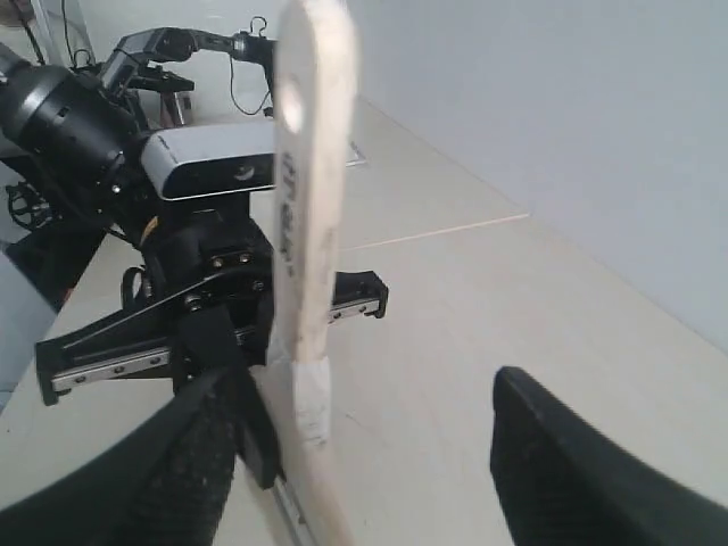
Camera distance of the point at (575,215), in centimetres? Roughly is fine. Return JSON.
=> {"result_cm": 75}
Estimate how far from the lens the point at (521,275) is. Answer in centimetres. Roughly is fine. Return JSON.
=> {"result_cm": 70}
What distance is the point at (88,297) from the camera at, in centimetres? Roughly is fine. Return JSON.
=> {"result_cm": 80}
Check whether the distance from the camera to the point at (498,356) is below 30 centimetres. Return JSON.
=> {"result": false}
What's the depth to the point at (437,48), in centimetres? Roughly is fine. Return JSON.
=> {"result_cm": 114}
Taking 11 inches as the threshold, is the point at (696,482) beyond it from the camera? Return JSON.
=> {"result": true}
